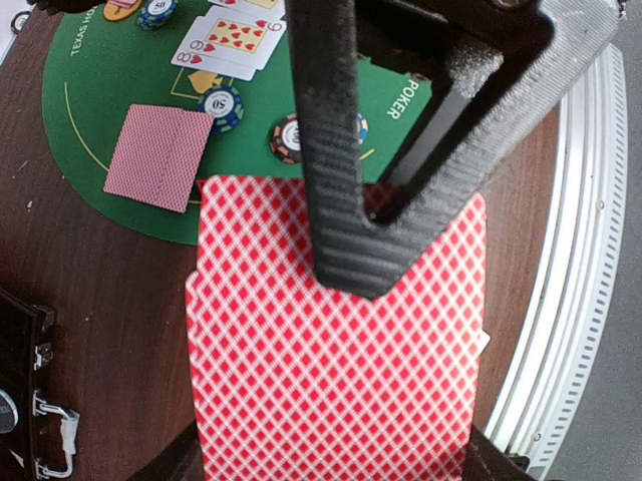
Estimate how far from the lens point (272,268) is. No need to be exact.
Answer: The estimated depth of point (272,268) from the camera is 7 cm.
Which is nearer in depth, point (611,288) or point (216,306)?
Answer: Between point (611,288) and point (216,306), the one more in the foreground is point (216,306).
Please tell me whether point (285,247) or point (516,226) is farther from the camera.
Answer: Between point (285,247) and point (516,226), the object deeper in the scene is point (516,226).
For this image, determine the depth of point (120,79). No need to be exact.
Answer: The z-distance from the camera to point (120,79) is 27 cm.
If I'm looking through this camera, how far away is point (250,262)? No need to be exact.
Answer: The picture puts point (250,262) at a depth of 7 cm.
